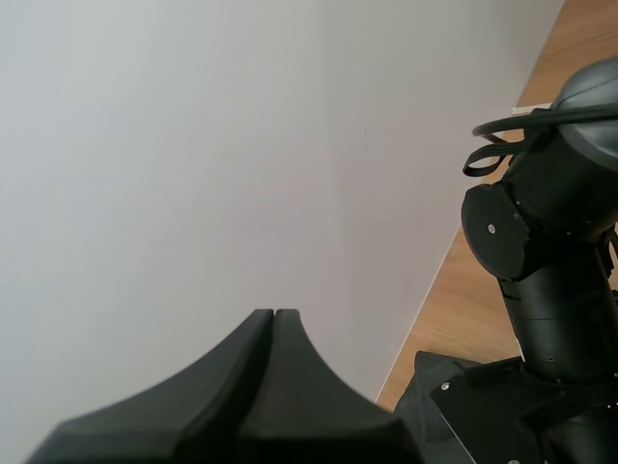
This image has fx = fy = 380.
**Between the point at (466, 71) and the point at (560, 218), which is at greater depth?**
The point at (466, 71).

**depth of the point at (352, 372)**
Approx. 0.563 m.

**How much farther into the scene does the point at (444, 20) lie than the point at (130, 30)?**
Approx. 0.179 m.

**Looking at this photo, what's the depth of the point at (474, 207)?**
Approx. 0.228 m.

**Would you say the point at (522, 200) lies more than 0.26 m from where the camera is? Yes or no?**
No.

